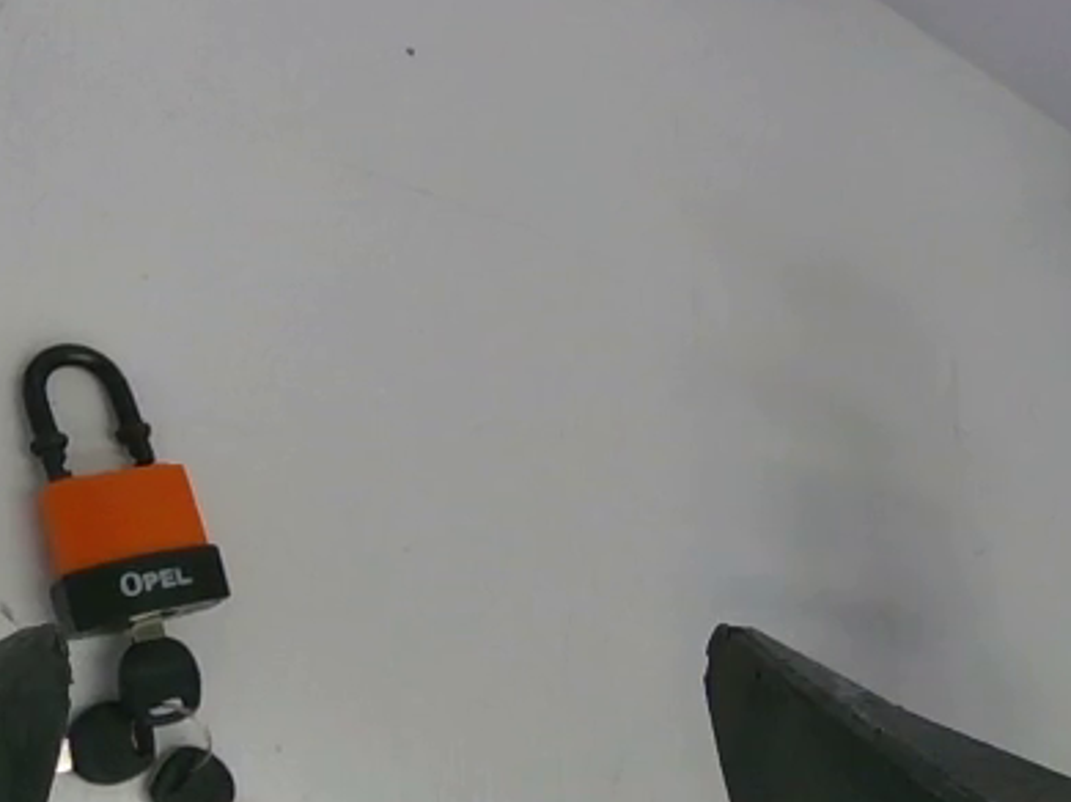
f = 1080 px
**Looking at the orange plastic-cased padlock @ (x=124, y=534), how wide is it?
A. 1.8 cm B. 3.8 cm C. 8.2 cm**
B. 3.8 cm

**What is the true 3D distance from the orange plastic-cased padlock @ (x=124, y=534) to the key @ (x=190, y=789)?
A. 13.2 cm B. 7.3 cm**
B. 7.3 cm

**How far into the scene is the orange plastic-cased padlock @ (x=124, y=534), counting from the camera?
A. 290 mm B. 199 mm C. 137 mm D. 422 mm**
A. 290 mm

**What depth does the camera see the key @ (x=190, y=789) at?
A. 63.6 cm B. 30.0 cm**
B. 30.0 cm

